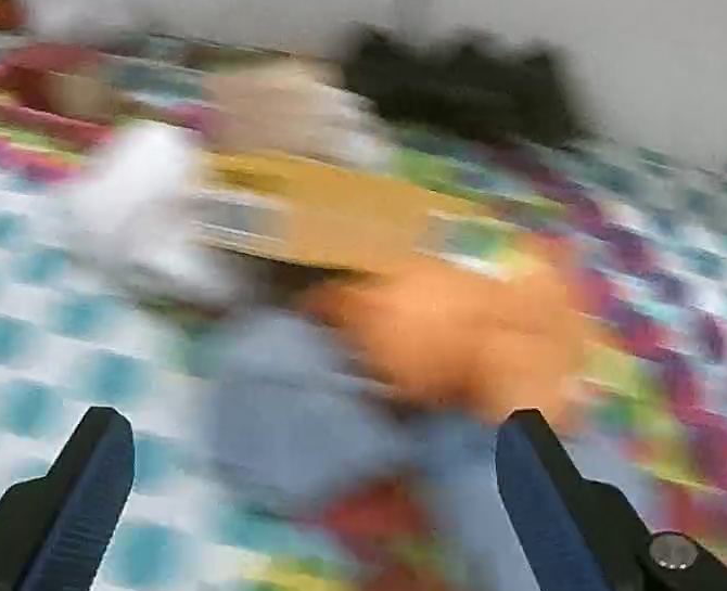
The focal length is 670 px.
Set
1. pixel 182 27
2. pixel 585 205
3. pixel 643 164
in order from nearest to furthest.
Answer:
pixel 585 205 < pixel 643 164 < pixel 182 27

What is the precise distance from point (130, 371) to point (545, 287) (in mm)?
146

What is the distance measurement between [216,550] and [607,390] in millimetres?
152

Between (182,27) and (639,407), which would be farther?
(182,27)

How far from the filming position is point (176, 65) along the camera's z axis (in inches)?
14.50

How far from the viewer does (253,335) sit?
19.8 centimetres

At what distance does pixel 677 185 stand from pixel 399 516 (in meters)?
0.245

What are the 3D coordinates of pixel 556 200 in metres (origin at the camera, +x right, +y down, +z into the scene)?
(0.095, -0.046, 0.317)

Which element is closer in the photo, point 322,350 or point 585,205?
point 322,350

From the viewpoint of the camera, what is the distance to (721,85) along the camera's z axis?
0.321 meters

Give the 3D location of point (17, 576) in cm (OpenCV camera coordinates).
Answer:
(-4.1, 3.5, 6.7)

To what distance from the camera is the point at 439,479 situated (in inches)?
7.37

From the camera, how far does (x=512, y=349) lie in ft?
0.545

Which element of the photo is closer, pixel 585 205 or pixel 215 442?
pixel 215 442

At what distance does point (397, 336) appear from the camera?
0.186 metres

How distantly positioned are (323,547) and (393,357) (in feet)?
0.207

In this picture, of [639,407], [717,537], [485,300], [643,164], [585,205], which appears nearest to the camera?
[485,300]

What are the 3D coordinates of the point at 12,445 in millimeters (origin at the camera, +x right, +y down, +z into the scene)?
(-118, 53, 201)

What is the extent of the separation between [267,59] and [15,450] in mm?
271

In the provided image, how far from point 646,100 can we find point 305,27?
8.01 inches

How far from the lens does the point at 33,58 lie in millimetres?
315

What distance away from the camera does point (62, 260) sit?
0.259 m

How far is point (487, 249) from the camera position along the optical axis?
0.289 meters
